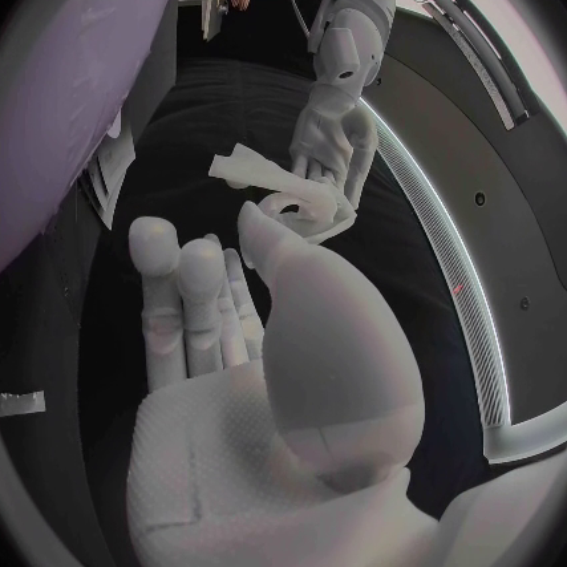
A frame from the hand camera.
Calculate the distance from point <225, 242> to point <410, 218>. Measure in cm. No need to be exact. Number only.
136
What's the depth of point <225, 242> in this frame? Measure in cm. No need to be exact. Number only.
56
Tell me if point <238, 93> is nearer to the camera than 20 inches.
no
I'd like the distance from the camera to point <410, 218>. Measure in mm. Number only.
1159
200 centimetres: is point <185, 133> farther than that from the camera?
no
